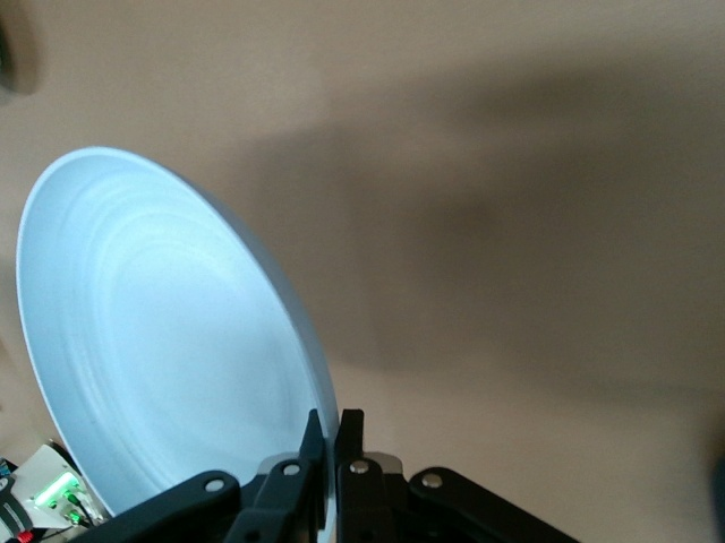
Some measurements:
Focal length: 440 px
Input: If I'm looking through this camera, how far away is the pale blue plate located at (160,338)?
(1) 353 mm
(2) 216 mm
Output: (2) 216 mm
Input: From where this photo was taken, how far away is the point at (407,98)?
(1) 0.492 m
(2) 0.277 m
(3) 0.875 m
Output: (2) 0.277 m
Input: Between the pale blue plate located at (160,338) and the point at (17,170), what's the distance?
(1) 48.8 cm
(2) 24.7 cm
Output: (1) 48.8 cm
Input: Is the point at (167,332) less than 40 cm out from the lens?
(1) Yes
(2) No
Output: (1) Yes
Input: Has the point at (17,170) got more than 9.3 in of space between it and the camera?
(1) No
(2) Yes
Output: (2) Yes
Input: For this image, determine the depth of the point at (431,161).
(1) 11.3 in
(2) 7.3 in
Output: (1) 11.3 in
